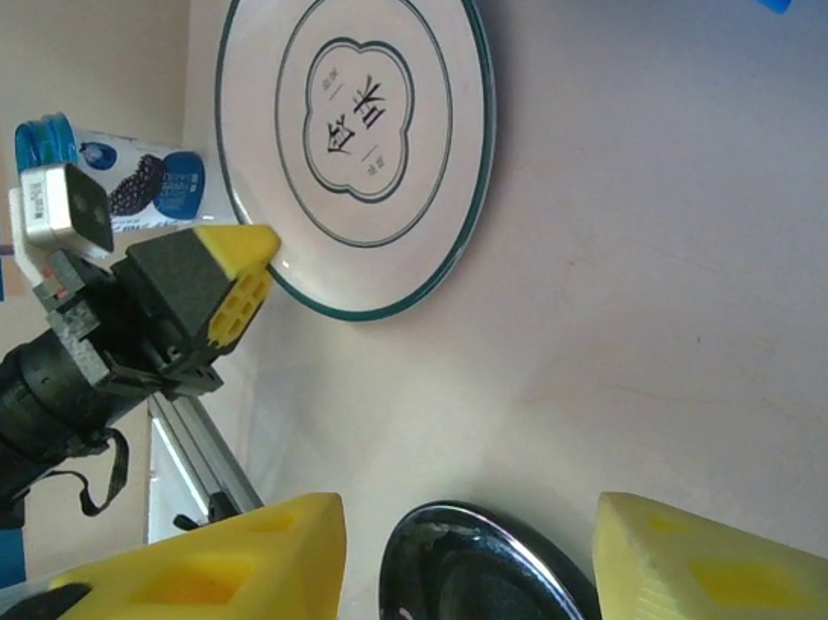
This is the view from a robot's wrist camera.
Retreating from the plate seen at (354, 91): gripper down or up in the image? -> Down
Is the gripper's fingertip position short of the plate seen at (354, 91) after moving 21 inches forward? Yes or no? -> No
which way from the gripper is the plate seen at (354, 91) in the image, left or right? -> Left
